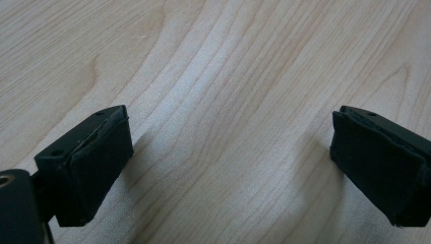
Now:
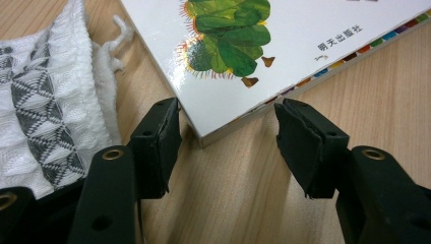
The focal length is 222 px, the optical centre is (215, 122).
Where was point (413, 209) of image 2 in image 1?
on the gripper
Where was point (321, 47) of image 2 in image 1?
out of view
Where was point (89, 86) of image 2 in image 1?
out of view
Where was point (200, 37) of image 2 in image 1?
out of view
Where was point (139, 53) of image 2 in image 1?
out of view
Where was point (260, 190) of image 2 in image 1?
[404, 11]
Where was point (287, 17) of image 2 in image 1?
out of view
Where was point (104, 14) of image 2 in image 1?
out of view
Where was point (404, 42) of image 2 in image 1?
out of view
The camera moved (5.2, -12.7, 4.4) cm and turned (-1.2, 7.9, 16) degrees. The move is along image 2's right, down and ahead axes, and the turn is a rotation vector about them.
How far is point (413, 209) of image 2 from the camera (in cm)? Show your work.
Same point in image 1: it moves with the camera, so can't triangulate
Estimated depth ≈ 4.8 cm
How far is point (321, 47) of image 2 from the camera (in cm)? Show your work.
Same point in image 1: out of view, so can't triangulate
Estimated depth ≈ 11.0 cm
